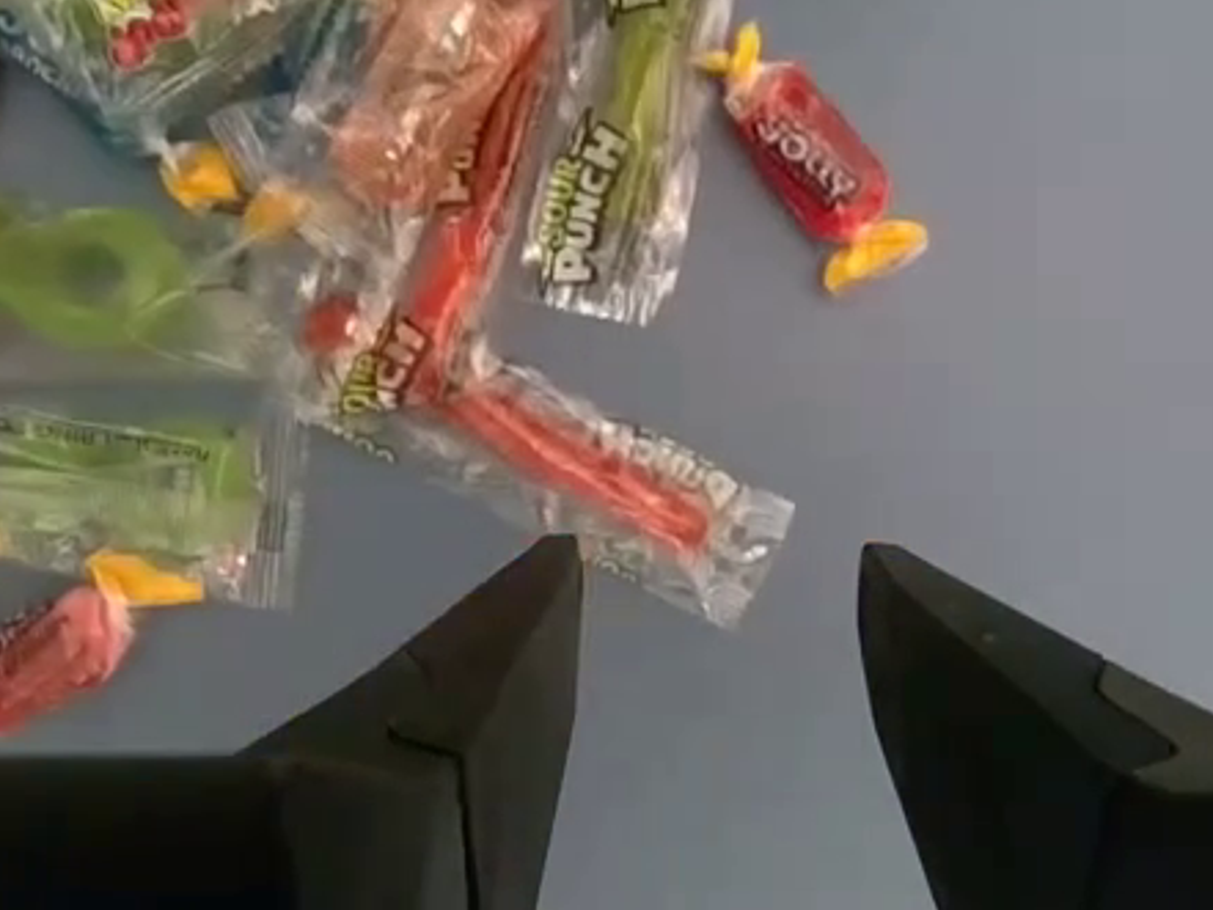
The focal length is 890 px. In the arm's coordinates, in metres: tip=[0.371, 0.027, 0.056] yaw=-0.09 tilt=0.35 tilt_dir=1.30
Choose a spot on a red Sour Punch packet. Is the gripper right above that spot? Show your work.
Red Sour Punch packet: pixel (584, 474)
Where the gripper would land: (682, 518)
Offset right in the image ≈ -0.018 m
Offset up in the image ≈ 0.008 m
Image right, in the arm's axes = (cos(yaw), sin(yaw)) = (cos(-0.09), sin(-0.09)) = (0.996, -0.090)
Image up, in the arm's axes = (-sin(yaw), cos(yaw)) = (0.090, 0.996)
Move = offset right · image right + offset up · image up = -0.018 · (0.996, -0.090) + 0.008 · (0.090, 0.996) = (-0.017, 0.010) m
New position = tip + move = (0.371, 0.027) + (-0.017, 0.010) = (0.354, 0.037) m
Distance to move = √((-0.017)² + 0.010²) = 0.01972 m
Lined up (within 0.02 m)? 0.01972 < 0.02, so yes
